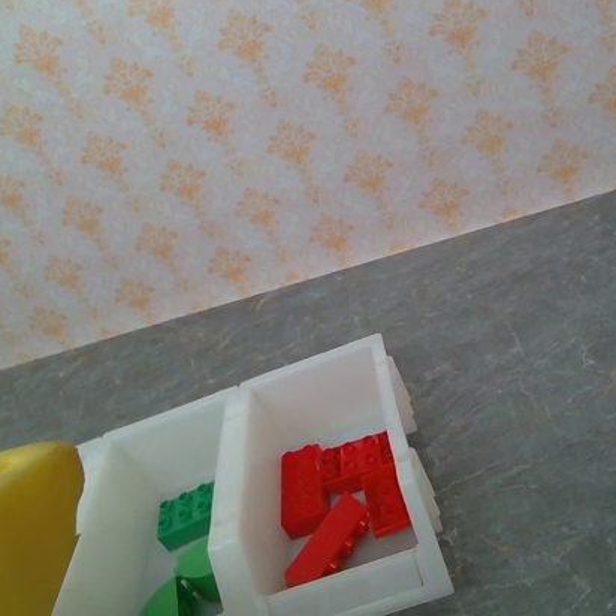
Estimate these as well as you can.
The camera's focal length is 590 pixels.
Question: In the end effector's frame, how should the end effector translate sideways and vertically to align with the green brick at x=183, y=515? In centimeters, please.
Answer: To center the green brick at x=183, y=515 on the tool axis, the gripper moves 14.9 cm left and 30.3 cm down.

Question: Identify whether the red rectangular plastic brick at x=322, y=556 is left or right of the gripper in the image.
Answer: It's left for the red rectangular plastic brick at x=322, y=556.

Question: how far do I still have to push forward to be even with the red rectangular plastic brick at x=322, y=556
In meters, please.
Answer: About 0.176 m along the axis.

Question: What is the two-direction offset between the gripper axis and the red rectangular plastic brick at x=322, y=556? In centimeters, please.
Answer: In the gripper's own frame, pointing the fingers straight at the red rectangular plastic brick at x=322, y=556 calls for a shift of 3.5 cm left and 25.9 cm down.

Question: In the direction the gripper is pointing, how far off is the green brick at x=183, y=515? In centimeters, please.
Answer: Approx. 24.4 cm.

